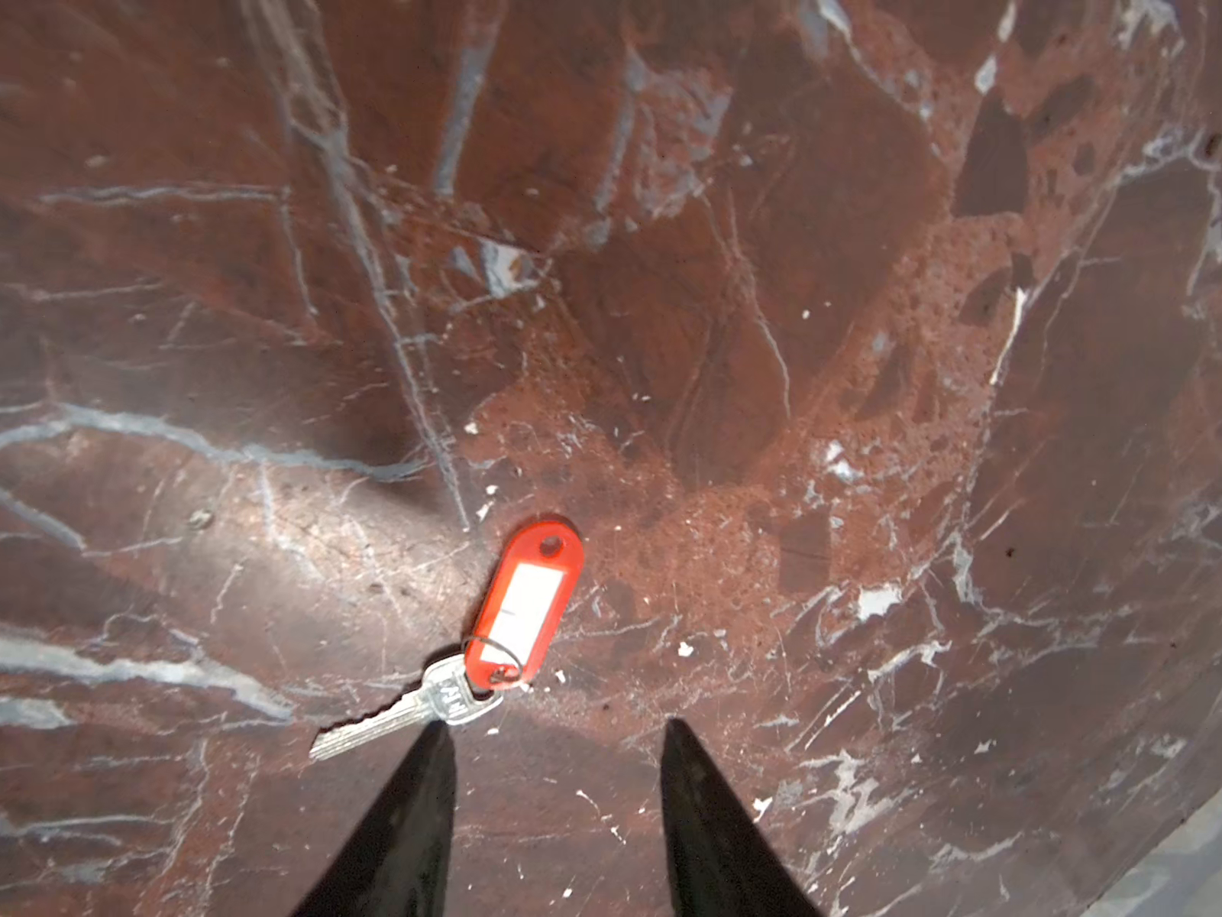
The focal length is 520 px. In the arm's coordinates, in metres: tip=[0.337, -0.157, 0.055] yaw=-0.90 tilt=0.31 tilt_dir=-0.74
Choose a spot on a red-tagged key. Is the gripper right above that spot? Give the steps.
Red-tagged key: pixel (540, 568)
Going straight down, the gripper lands at: (499, 596)
Gap right in the picture ≈ 0.011 m
Gap up in the picture ≈ 0.006 m
Picture right, in the arm's axes = (cos(yaw), sin(yaw)) = (cos(-0.90), sin(-0.90)) = (0.622, -0.783)
Picture up, in the arm's axes = (-sin(yaw), cos(yaw)) = (0.783, 0.622)
Move = gap right * picture right + gap up * picture up = 0.011 * (0.622, -0.783) + 0.006 * (0.783, 0.622) = (0.012, -0.005) m
Goal = tip + move = (0.337, -0.157) + (0.012, -0.005) = (0.349, -0.162) m
Distance to move = sqrt(0.012^2 + (-0.005)^2) = 0.013 m
Lined up (within 0.02 m)? 0.013 < 0.02, so yes
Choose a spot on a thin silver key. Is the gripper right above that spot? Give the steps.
Thin silver key: pixel (444, 698)
Going straight down, the gripper lands at: (499, 596)
Gap right in the picture ≈ -0.016 m
Gap up in the picture ≈ -0.030 m
Picture right, in the arm's axes = (cos(yaw), sin(yaw)) = (cos(-0.90), sin(-0.90)) = (0.622, -0.783)
Picture up, in the arm's axes = (-sin(yaw), cos(yaw)) = (0.783, 0.622)
Move = gap right * picture right + gap up * picture up = -0.016 * (0.622, -0.783) + (-0.030) * (0.783, 0.622) = (-0.033, -0.006) m
Goal = tip + move = (0.337, -0.157) + (-0.033, -0.006) = (0.304, -0.163) m
Distance to move = sqrt((-0.033)^2 + (-0.006)^2) = 0.034 m
Lined up (within 0.02 m)? 0.034 >= 0.02, so no
